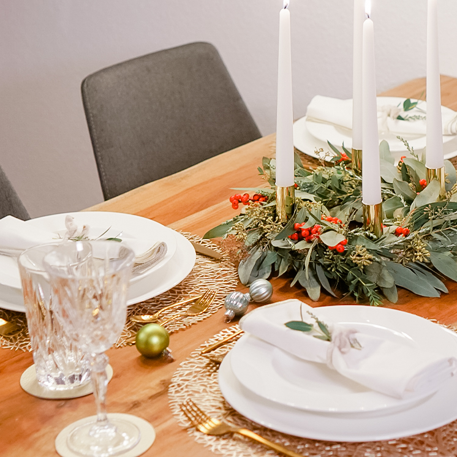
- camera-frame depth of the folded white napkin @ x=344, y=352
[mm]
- 1148 millimetres
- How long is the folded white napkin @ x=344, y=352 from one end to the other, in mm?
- 209 millimetres
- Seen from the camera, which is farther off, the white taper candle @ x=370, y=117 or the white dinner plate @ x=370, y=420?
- the white taper candle
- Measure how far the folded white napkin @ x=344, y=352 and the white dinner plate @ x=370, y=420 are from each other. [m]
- 0.074 metres
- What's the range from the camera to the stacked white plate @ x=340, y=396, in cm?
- 112.0 centimetres
